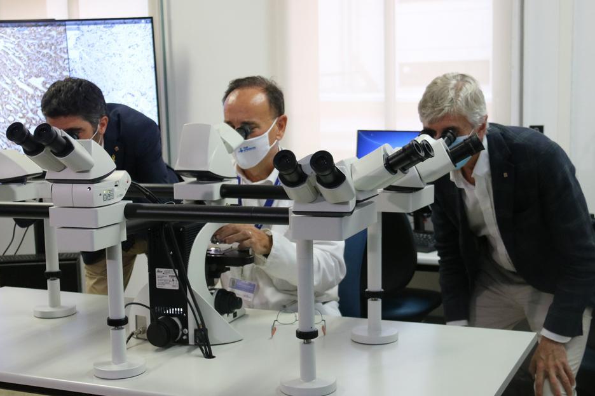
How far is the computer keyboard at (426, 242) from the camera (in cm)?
348.0
